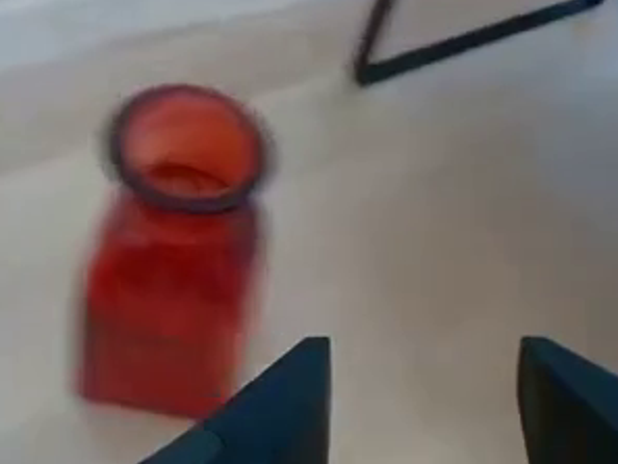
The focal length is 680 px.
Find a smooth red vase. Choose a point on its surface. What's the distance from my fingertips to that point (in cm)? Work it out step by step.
Where the fingertips would meet: at (422, 364), depth ≈ 11.0 cm
Smooth red vase: at (171, 273), depth ≈ 18.0 cm
Ahead = object depth - fingertip depth = 18.0 - 11.0 = 7.0 cm
Right of the fingertips ≈ -6.0 cm
Down from the fingertips ≈ -1.2 cm
Total distance = √(ahead² + right² + down²) = √(7.0² + (-6.0)² + (-1.2)²) = 9.3 cm
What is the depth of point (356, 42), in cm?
34.7
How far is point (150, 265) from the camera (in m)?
0.178
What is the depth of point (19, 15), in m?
0.294
